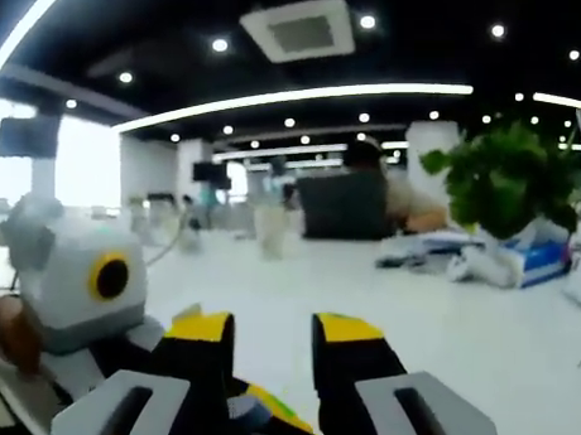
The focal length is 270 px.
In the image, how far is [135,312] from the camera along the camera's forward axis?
0.135 m

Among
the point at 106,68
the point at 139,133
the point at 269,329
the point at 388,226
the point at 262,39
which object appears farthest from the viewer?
the point at 139,133

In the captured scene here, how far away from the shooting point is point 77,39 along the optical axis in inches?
77.76

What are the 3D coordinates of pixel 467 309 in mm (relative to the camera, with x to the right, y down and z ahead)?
(227, 122, 274)

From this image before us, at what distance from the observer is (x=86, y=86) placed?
10.361 ft

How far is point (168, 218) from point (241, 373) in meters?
0.696

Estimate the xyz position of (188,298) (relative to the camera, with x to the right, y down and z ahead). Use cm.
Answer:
(-14.8, 12.3, 36.8)

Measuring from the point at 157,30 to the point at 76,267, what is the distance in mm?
3433

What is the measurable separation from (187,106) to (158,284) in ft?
17.287

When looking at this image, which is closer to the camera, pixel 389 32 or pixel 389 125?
pixel 389 32

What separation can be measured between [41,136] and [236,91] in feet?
11.669

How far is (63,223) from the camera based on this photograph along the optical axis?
3.87 inches

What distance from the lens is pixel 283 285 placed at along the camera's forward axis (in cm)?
44.5

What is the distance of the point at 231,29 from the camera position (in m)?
2.526

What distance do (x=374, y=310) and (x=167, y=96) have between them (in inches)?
201.61

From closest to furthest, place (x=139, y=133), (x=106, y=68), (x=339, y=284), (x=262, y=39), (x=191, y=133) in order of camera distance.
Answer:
1. (x=339, y=284)
2. (x=262, y=39)
3. (x=106, y=68)
4. (x=139, y=133)
5. (x=191, y=133)

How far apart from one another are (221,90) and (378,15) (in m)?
2.989

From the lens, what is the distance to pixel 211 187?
4.395 m

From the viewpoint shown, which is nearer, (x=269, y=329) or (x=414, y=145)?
(x=269, y=329)

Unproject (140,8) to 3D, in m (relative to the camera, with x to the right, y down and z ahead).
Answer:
(-1.534, -2.170, 1.824)

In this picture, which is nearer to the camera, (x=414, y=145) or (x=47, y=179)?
(x=47, y=179)

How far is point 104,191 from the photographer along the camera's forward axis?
4.297 m

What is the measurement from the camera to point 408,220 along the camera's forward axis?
1.153 m
